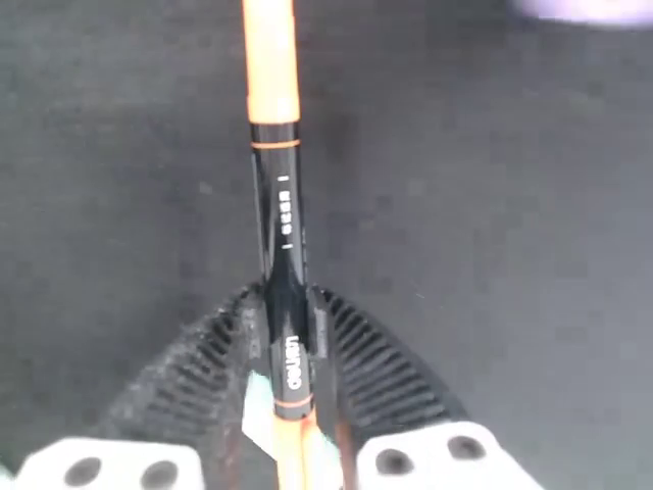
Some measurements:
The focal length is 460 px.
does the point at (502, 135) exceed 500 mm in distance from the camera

Nope.

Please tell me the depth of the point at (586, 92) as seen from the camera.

193 mm.

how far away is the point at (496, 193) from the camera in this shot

198 mm.

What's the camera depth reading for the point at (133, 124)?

161 mm.

